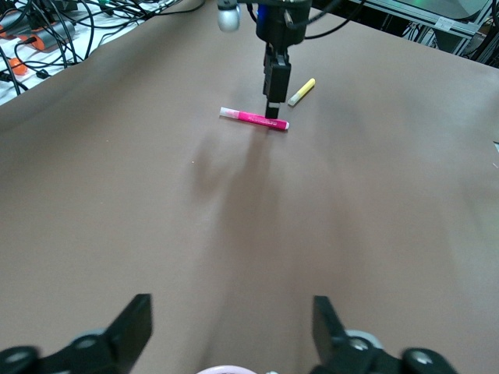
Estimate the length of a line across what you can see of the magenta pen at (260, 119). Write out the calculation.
True span ≈ 13.4 cm
Edges: (220, 111), (288, 126)
Apparent span = √((288 − 220)² + (126 − 111)²) = 70 px
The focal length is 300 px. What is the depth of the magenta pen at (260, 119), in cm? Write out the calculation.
Depth = focal length × true span / apparent span = 300 × 13.4 / 70 = 57.4 cm
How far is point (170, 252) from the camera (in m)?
0.367
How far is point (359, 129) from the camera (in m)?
0.649
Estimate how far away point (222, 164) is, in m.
0.491
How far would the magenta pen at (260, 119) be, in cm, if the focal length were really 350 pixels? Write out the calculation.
Depth = focal length × true span / apparent span = 350 × 13.4 / 70 = 67.0 cm
